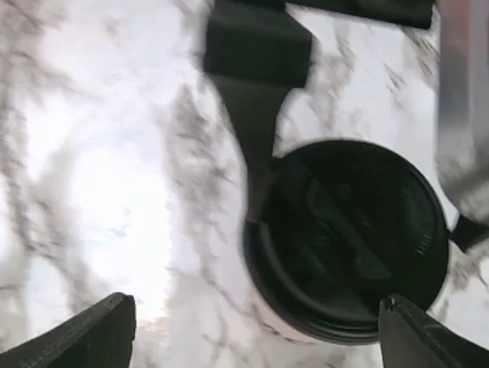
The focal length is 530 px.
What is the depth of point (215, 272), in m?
0.324
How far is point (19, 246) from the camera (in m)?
0.314
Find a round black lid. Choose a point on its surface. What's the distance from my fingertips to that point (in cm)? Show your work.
Where the fingertips would meet: pixel (255, 307), depth: about 14.9 cm
Round black lid: pixel (350, 233), depth: about 21.1 cm
Ahead = object depth - fingertip depth = 21.1 - 14.9 = 6.2 cm
Right of the fingertips: about 3.5 cm
Down from the fingertips: about -2.2 cm
Distance = sqrt(ahead^2 + right^2 + down^2) = sqrt(6.2^2 + 3.5^2 + (-2.2)^2) = 7.5 cm
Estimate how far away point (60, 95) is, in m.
0.344
